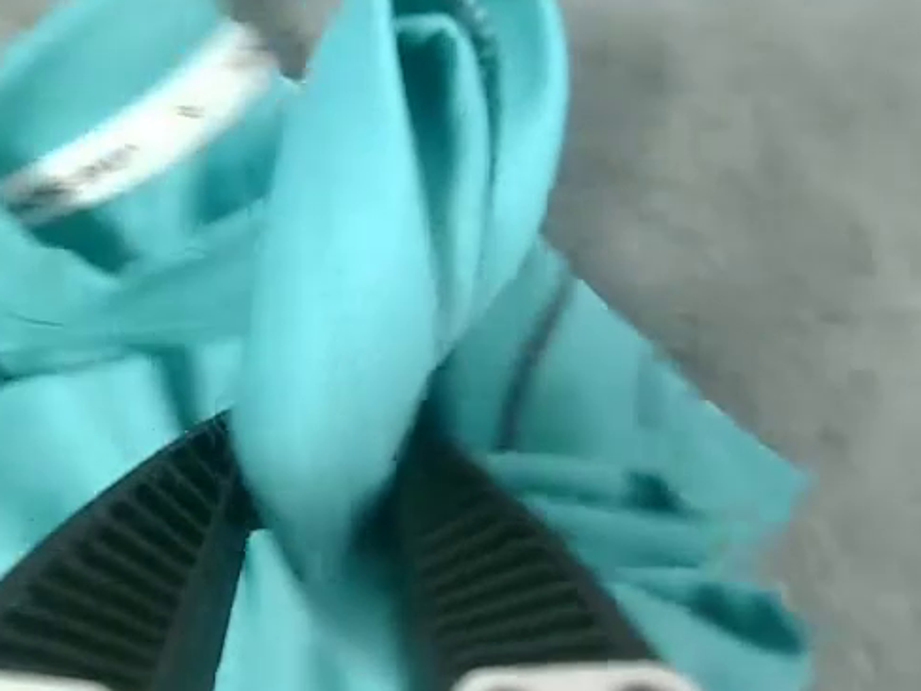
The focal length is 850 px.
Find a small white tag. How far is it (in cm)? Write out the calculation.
Position in the image: (212, 89)
Edge pixels: (21, 218), (265, 50)
Apparent size = sqrt((265 - 21)^2 + (218 - 50)^2) = 296 px
Physical size: about 5.4 cm
Depth = focal length * physical size / apparent size = 850 * 5.4 / 296 = 15.5 cm
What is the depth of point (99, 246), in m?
0.156
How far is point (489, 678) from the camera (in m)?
0.074
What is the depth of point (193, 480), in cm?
10.9
